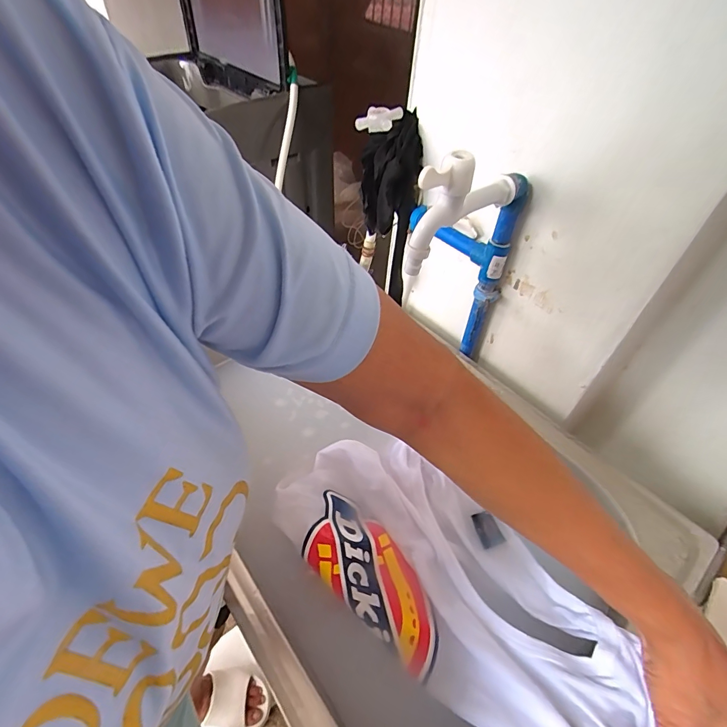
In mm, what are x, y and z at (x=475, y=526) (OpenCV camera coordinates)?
(129, 188, 455)

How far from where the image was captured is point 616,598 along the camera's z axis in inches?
10.24

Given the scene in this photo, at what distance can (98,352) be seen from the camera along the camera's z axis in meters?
0.141

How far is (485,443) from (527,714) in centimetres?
23.3

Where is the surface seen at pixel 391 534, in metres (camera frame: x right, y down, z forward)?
(0.031, 0.192, 0.443)

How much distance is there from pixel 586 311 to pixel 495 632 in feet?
1.089

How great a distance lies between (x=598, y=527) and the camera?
0.257 metres

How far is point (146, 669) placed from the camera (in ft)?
0.579

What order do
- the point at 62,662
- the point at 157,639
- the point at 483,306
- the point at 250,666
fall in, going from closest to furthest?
the point at 62,662 → the point at 157,639 → the point at 483,306 → the point at 250,666

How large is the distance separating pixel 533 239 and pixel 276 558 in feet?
1.470

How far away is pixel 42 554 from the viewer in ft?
0.434

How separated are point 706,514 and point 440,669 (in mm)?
365

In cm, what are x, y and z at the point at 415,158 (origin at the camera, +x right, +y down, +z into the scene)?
(6.8, -27.0, 52.0)

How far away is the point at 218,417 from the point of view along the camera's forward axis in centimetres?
21.3

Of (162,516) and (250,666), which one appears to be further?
(250,666)

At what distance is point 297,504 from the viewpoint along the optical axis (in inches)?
17.62

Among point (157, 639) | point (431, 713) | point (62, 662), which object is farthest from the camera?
point (431, 713)

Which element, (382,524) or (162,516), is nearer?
(162,516)

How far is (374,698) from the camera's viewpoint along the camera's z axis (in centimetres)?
35.2

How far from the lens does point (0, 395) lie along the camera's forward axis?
118mm

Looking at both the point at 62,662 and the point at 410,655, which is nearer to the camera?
the point at 62,662

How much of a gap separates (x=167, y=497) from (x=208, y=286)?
9.8 centimetres

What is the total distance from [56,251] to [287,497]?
0.380 meters
